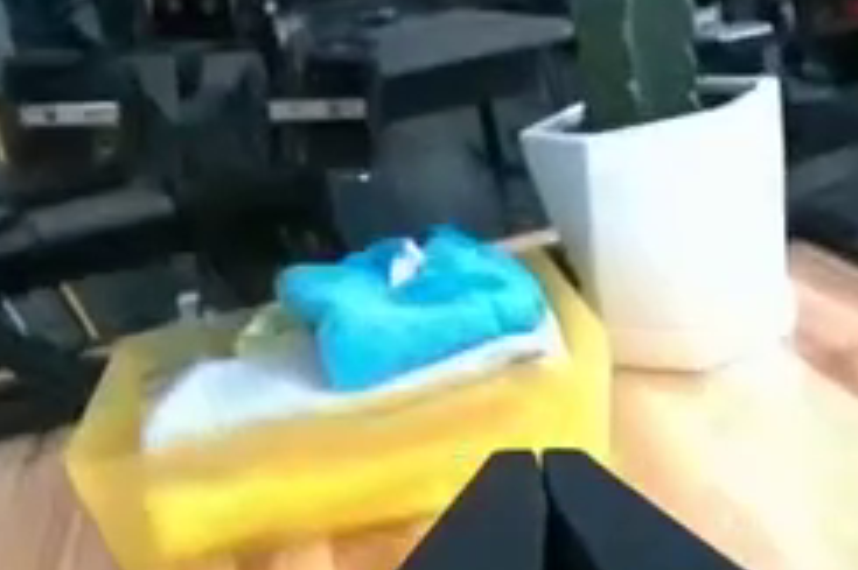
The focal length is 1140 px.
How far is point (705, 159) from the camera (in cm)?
59.8
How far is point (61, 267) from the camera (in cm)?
112.1
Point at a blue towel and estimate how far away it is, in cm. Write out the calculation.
Position in the image: (471, 298)
Endpoints: (311, 334), (516, 261)
Size in the image = sqrt((516 - 311)^2 + (334 - 261)^2) = 218 px
True size ≈ 10.4 cm
Distance = focal length * true size / size in the image = 1140 * 10.4 / 218 = 54.4 cm
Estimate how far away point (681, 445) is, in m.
0.552
